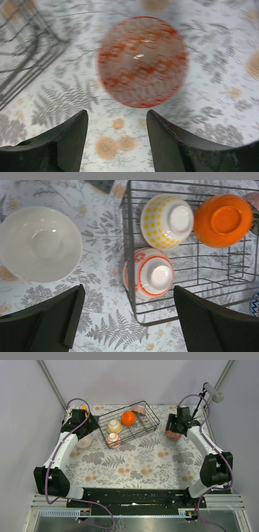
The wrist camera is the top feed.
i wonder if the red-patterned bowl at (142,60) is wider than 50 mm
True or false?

True.

